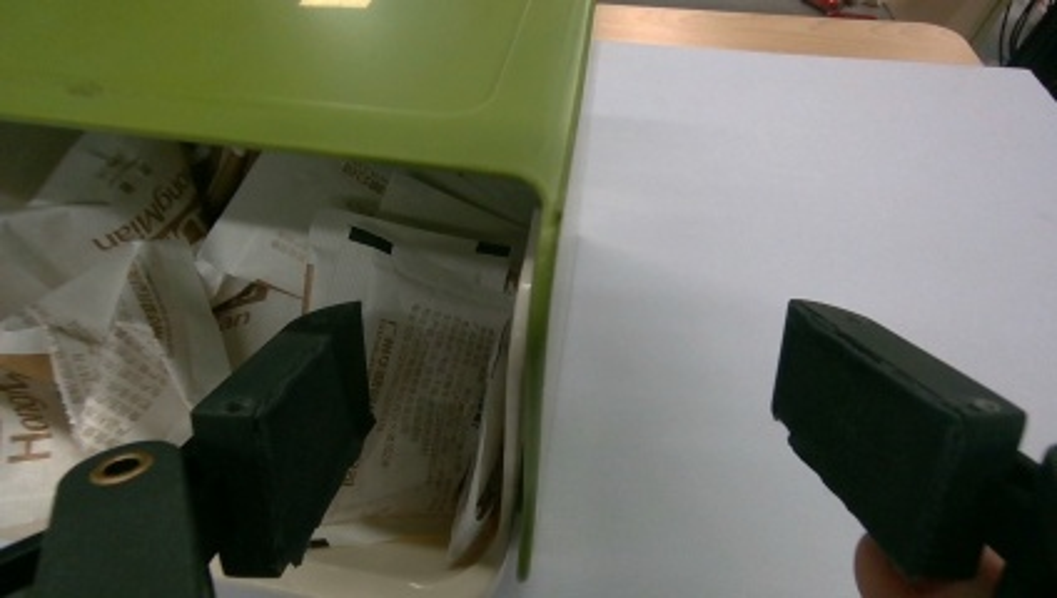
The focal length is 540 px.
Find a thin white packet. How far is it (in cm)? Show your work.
Location: (435, 315)
Edge pixels: (411, 230), (411, 531)
Span in the image = 531 - 230 = 301 px
Physical span ~ 6.3 cm
Depth = focal length * physical span / span in the image = 540 * 6.3 / 301 = 11.3 cm
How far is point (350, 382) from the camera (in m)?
0.085
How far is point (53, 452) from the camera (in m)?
0.102
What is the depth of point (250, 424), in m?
0.061
